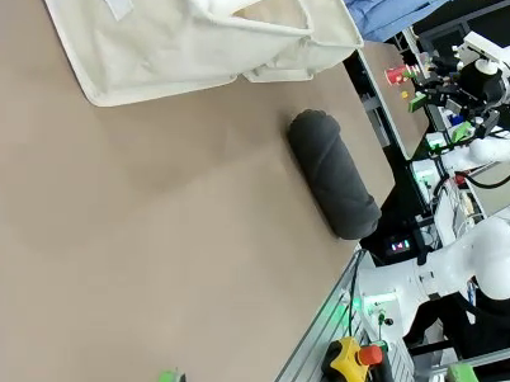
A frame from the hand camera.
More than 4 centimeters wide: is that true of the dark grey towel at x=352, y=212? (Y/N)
Y

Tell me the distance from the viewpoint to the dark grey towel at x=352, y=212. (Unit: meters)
0.692 meters

